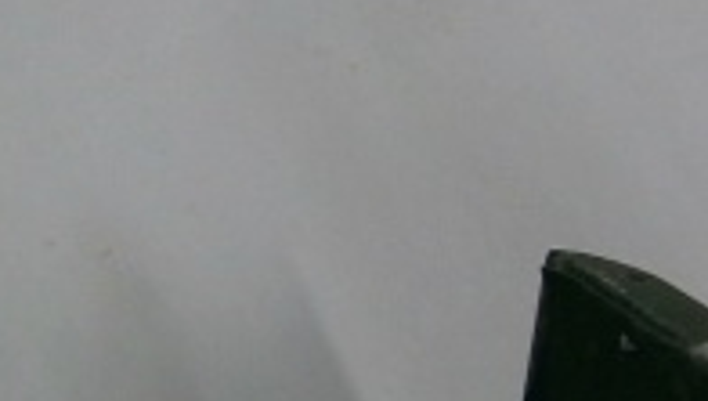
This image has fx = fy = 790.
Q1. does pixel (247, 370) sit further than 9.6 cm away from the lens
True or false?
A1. true

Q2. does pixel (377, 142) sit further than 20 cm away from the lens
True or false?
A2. false

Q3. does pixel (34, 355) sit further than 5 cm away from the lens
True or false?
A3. true

